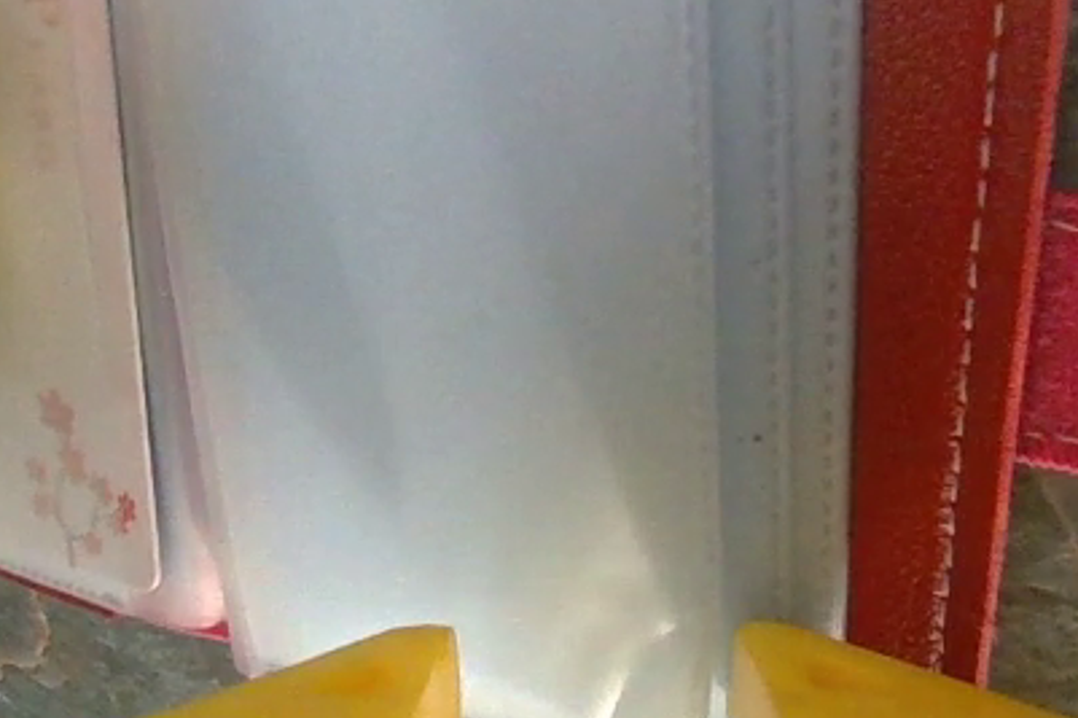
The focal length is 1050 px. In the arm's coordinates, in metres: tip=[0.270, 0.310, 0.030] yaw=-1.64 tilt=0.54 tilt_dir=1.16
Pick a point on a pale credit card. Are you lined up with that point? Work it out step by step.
Pale credit card: at (14, 447)
Where the gripper would land: (614, 647)
Offset right in the image ~ -0.080 m
Offset up in the image ~ 0.003 m
Image right, in the arm's axes = (cos(yaw), sin(yaw)) = (cos(-1.64), sin(-1.64)) = (-0.069, -0.998)
Image up, in the arm's axes = (-sin(yaw), cos(yaw)) = (0.998, -0.069)
Move = offset right * image right + offset up * image up = -0.080 * (-0.069, -0.998) + 0.003 * (0.998, -0.069) = (0.009, 0.080) m
Goal = tip + move = (0.270, 0.310) + (0.009, 0.080) = (0.279, 0.390) m
Distance to move = sqrt(0.009**2 + 0.080**2) = 0.081 m
Lined up (within 0.02 m)? 0.081 >= 0.02, so no
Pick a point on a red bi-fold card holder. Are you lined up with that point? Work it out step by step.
Red bi-fold card holder: at (592, 1)
Where the gripper would land: (614, 647)
Offset right in the image ~ -0.002 m
Offset up in the image ~ 0.057 m
Image right, in the arm's axes = (cos(yaw), sin(yaw)) = (cos(-1.64), sin(-1.64)) = (-0.069, -0.998)
Image up, in the arm's axes = (-sin(yaw), cos(yaw)) = (0.998, -0.069)
Move = offset right * image right + offset up * image up = -0.002 * (-0.069, -0.998) + 0.057 * (0.998, -0.069) = (0.057, -0.002) m
Goal = tip + move = (0.270, 0.310) + (0.057, -0.002) = (0.327, 0.308) m
Distance to move = sqrt(0.057**2 + (-0.002)**2) = 0.057 m
Lined up (within 0.02 m)? 0.057 >= 0.02, so no
